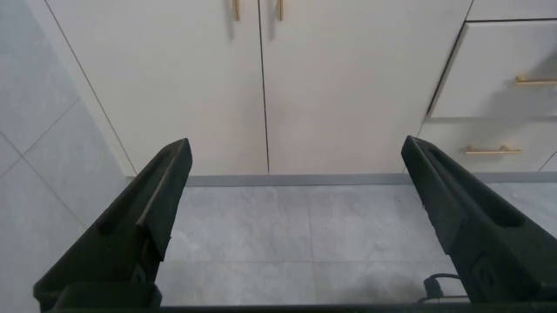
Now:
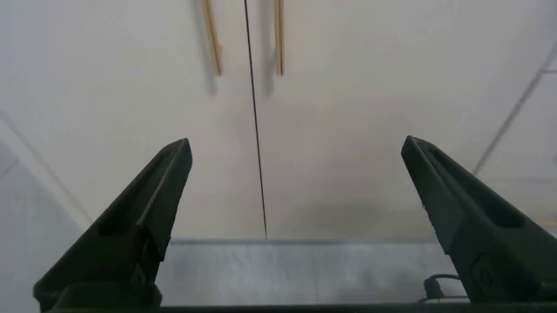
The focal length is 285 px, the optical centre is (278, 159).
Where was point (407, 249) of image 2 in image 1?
[385, 189]
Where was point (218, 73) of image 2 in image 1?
[236, 18]
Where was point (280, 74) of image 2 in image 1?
[280, 19]
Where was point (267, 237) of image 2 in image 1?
[270, 173]
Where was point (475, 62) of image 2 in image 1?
[414, 13]
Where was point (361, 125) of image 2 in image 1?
[338, 65]
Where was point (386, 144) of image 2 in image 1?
[358, 82]
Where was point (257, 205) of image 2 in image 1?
[261, 139]
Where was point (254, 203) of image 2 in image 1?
[259, 137]
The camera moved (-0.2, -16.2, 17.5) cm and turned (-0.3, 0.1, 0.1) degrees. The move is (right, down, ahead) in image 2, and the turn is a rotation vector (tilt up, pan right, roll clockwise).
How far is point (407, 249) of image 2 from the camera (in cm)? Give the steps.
In image 1: (385, 189)
Lens distortion: small
With the camera's turn undone = (385, 189) rotated by (0.3, -0.1, -0.1) degrees = (384, 187)
Disparity in y = 187 - 249 = -62 px
Pixels from centre = 187 - 159 = 28 px
Depth = (focal length * move down - pixels from centre * move ahead) / disparity = (285 * (-16.2) - 28 * 17.5) / (-62) = (-4617 - 490) / (-62) = -5107 / (-62) = 82.4 cm
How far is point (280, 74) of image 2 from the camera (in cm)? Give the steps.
In image 1: (280, 19)
Lens distortion: small
With the camera's turn undone = (280, 19) rotated by (0.3, -0.1, -0.1) degrees = (279, 17)
Disparity in y = 17 - 74 = -57 px
Pixels from centre = 17 - 159 = -142 px
Depth = (focal length * move down - pixels from centre * move ahead) / disparity = (285 * (-16.2) - (-142) * 17.5) / (-57) = (-4617 - (-2485)) / (-57) = -2132 / (-57) = 37.4 cm
